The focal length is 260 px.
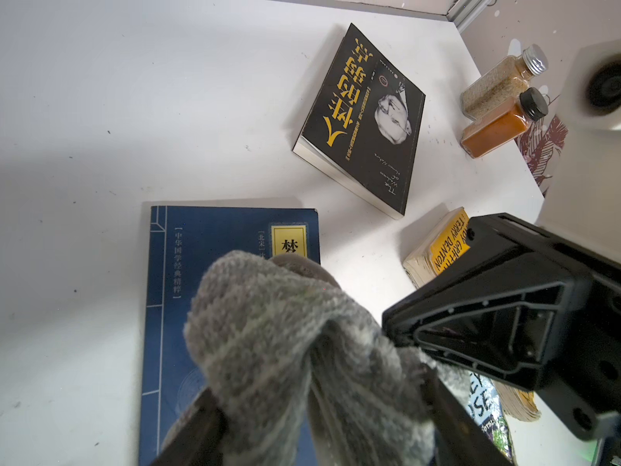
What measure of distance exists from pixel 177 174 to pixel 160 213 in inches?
1.42

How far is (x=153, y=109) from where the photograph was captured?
0.226 metres

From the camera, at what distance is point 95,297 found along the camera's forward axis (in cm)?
18.1

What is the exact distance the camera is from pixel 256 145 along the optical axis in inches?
10.13

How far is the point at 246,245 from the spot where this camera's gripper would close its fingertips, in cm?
14.0

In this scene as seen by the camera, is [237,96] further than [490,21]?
No

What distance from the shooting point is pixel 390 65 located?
365mm

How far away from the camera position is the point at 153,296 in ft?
0.620

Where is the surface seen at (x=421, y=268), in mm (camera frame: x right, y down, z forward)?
(120, 36, 274)

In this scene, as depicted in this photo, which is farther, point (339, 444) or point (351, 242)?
point (351, 242)

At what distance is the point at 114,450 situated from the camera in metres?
0.166

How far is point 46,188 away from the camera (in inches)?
7.26

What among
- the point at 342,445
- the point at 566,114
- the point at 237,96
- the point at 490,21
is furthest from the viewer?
the point at 490,21

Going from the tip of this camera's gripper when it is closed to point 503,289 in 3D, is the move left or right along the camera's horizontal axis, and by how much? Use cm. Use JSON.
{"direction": "right", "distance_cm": 7.2}

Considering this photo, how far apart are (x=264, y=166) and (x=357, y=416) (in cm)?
22.0

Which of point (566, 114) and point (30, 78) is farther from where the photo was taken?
point (30, 78)

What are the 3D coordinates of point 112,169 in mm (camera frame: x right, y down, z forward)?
(-146, -44, 203)

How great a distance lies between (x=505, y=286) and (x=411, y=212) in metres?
0.233

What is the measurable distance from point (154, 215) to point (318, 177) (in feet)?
0.501

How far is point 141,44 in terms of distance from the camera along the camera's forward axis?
0.236 meters

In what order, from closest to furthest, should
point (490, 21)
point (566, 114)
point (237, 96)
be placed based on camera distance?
point (566, 114) < point (237, 96) < point (490, 21)

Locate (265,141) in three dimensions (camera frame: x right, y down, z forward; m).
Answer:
(-0.044, -0.086, 0.263)

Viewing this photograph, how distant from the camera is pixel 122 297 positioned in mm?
186

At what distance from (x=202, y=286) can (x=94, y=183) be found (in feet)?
0.540

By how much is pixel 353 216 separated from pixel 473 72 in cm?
46.8

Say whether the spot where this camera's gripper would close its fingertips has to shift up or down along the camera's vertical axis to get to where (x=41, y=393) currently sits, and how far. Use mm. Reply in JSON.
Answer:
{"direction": "down", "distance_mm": 37}

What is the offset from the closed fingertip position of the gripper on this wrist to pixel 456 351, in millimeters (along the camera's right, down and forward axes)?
(61, 2, 21)
